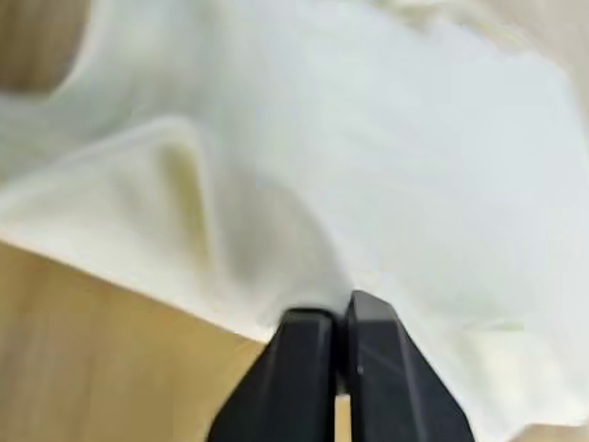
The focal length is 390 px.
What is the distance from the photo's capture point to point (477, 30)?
35.6cm

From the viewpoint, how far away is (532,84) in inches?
14.78

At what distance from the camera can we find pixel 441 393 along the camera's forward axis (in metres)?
0.061

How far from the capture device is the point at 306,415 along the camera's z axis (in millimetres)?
58

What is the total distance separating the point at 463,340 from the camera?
0.701 ft

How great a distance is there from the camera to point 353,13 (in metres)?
0.277

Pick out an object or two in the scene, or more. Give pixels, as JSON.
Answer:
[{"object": "T-shirt", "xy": [401, 149]}]
